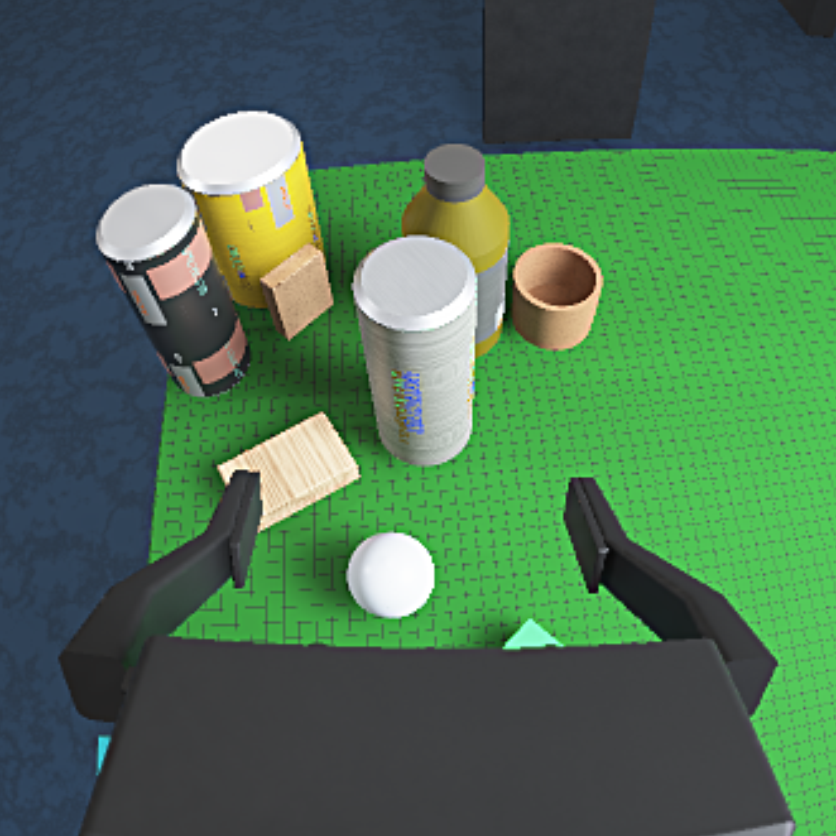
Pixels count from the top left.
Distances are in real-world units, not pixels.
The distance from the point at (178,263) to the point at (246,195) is 0.07 meters.
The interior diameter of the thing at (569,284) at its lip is 0.05 meters.
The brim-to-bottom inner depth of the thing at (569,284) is 0.03 meters.
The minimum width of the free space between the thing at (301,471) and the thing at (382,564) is 0.04 meters.
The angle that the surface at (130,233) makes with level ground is 0 degrees.
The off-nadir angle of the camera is 30 degrees.
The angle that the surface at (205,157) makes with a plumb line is 90 degrees.
